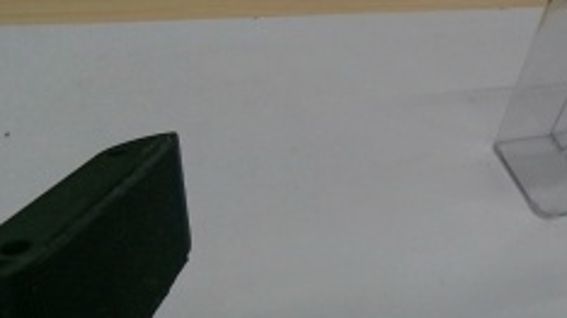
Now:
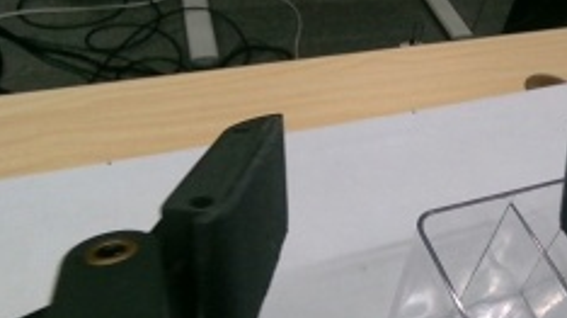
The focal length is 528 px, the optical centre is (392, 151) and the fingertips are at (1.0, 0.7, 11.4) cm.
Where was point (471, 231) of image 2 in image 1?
out of view
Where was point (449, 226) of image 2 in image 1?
out of view
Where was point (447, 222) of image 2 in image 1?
out of view
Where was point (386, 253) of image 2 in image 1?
[492, 93]
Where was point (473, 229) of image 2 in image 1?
out of view
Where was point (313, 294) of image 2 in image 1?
[424, 114]
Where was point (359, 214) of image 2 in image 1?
[466, 66]
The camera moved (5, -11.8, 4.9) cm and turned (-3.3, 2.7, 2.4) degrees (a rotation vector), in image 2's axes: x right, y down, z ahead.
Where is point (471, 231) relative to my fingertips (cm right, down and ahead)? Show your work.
Same point in image 1: out of view, so can't triangulate
Depth by eye ≈ 20.7 cm
Right of the camera = (x - centre x) · depth / focal length = (471 - 392) · 20.7 / 528 = 3.1 cm
Down from the camera = (y - centre y) · depth / focal length = (231 - 151) · 20.7 / 528 = 3.1 cm
Offset = (right, down, depth) - fingertips = (3.1, 3.1, 20.7) - (1.0, 0.7, 11.4) = (2.1, 2.4, 9.3) cm
Is that point where the fingertips would close? no
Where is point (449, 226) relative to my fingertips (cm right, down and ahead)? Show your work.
Same point in image 1: out of view, so can't triangulate
Depth by eye ≈ 20.1 cm
Right of the camera = (x - centre x) · depth / focal length = (449 - 392) · 20.1 / 528 = 2.2 cm
Down from the camera = (y - centre y) · depth / focal length = (226 - 151) · 20.1 / 528 = 2.9 cm
Offset = (right, down, depth) - fingertips = (2.2, 2.9, 20.1) - (1.0, 0.7, 11.4) = (1.2, 2.2, 8.7) cm
Is that point where the fingertips would close? no
